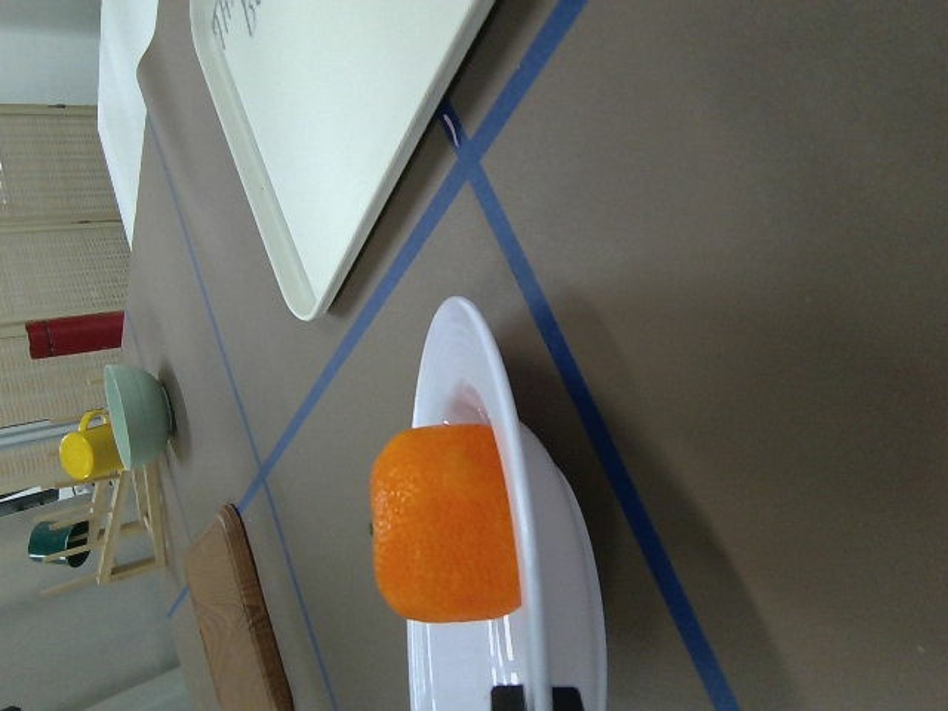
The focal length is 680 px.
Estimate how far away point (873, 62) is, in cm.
14.6
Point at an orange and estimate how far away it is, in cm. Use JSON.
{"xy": [442, 529], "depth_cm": 21.5}
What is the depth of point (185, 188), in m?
0.61
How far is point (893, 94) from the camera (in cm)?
14.4
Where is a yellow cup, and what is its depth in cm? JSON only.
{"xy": [86, 451], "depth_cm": 89.0}
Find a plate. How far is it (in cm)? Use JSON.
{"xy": [548, 645], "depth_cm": 15.2}
